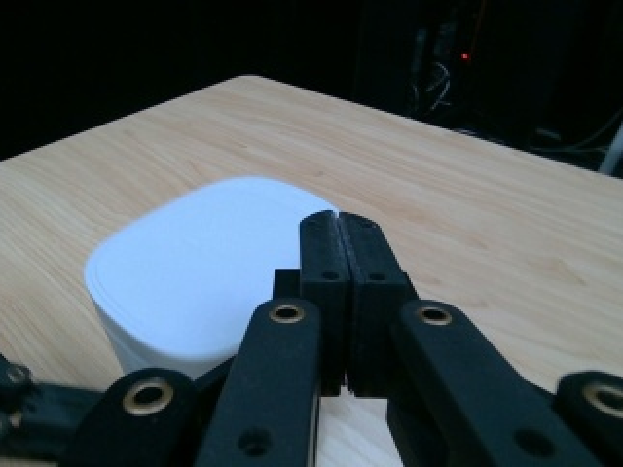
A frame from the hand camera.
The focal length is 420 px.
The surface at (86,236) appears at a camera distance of 33.2 cm.
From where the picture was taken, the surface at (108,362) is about 24.2 cm away.
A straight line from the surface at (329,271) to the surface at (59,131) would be 111.4 cm long.
